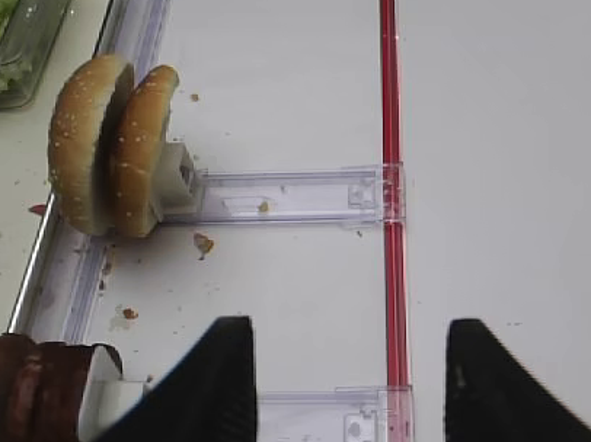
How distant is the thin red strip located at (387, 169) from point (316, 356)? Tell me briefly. Best guess: 11.1 centimetres.
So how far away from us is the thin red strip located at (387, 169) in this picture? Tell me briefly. 38.8 centimetres from the camera.
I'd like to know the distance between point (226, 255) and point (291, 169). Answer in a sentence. It comes to 6.2 centimetres.
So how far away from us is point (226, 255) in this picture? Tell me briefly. Looks like 37.8 centimetres.
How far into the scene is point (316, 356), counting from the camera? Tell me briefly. Close to 34.4 centimetres.
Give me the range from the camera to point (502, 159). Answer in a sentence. The camera is 38.3 centimetres from point (502, 159).
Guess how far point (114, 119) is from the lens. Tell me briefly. Around 33.5 centimetres.
